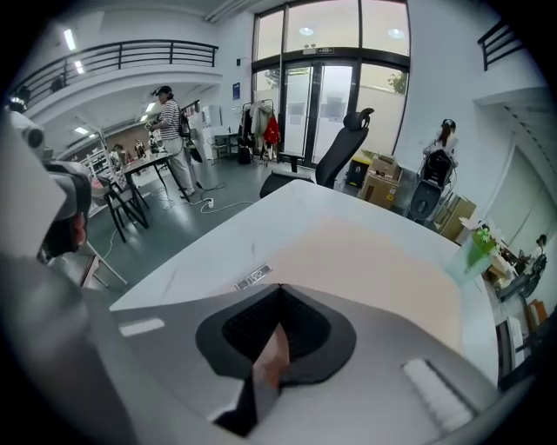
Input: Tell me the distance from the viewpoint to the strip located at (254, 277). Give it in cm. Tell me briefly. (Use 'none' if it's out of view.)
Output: 17 cm or so.
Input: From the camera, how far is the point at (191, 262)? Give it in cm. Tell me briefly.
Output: Depth: 18 cm.
